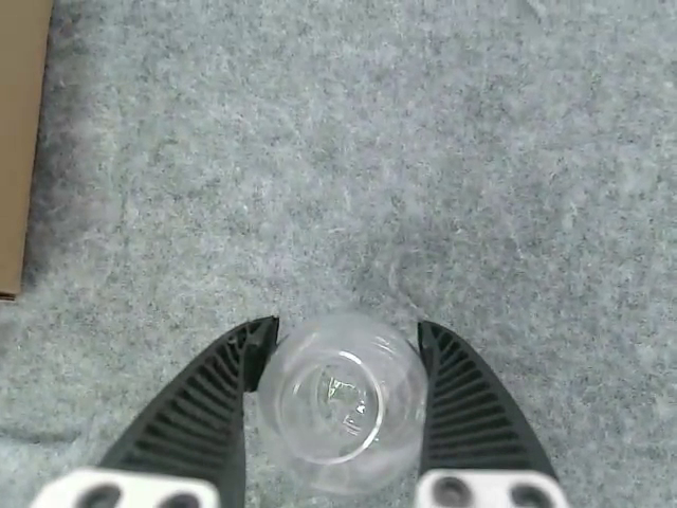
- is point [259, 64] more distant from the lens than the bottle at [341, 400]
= Yes
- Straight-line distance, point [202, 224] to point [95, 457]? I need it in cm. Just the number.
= 10.3
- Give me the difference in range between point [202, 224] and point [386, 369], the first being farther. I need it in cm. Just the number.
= 8.2
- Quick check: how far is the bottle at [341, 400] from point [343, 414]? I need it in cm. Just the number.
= 0.4
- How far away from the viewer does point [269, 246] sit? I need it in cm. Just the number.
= 21.3
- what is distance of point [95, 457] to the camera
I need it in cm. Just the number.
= 19.1
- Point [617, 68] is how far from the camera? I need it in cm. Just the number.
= 24.0
